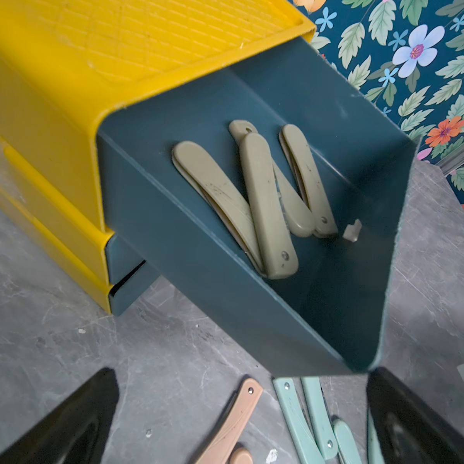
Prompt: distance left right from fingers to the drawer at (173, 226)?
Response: Looks like 0.028 m to the left.

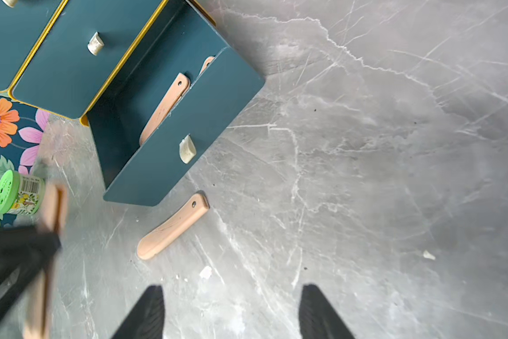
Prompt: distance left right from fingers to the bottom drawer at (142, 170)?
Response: Looks like 0.079 m to the left.

